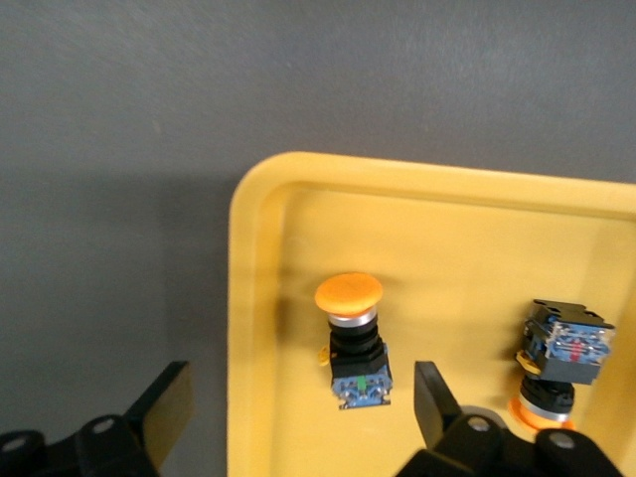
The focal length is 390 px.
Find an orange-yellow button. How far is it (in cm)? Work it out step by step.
Position in the image: (350, 293)
Edge pixels: (315, 297), (382, 291)
Apparent span = sqrt((382 - 315)^2 + (297 - 291)^2) = 67 px
True span ≈ 3.8 cm
Depth = focal length * true span / apparent span = 390 * 3.8 / 67 = 22.1 cm
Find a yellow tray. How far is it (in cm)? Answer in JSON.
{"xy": [462, 243], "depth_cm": 23.1}
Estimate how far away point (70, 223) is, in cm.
24.2
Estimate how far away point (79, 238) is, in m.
0.245
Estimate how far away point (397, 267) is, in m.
0.238
